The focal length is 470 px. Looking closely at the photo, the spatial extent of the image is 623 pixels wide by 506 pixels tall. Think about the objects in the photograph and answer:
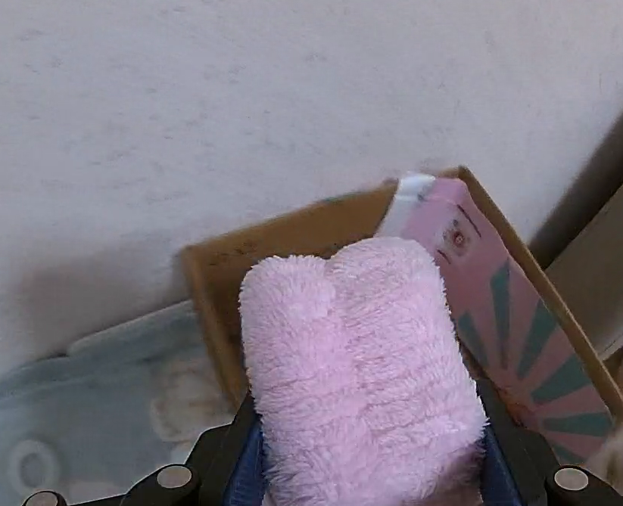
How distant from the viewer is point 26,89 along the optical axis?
13.7 cm

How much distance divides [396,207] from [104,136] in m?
0.169

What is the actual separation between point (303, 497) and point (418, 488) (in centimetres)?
2.5

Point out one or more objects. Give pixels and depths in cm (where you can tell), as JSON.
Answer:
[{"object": "open cardboard box", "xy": [533, 293]}, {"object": "fluffy pink sock", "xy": [359, 392], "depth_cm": 9.8}]

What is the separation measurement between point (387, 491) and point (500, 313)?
0.541 ft

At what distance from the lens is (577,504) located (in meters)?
0.062

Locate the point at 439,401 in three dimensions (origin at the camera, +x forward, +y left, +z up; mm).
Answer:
(96, -28, -33)

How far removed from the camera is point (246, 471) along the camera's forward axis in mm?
86

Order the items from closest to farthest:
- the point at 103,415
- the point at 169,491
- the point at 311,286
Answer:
the point at 169,491 < the point at 311,286 < the point at 103,415

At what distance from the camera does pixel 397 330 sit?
4.11 inches

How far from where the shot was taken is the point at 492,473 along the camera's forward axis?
0.084m

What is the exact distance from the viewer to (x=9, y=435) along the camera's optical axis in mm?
216

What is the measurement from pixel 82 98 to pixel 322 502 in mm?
158

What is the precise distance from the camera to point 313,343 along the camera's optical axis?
10.3 cm

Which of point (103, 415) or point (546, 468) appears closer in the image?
point (546, 468)

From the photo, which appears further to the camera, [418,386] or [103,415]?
[103,415]

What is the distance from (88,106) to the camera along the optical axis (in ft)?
0.521

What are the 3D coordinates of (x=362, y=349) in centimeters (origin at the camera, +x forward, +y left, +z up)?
(10.3, -1.1, -2.2)
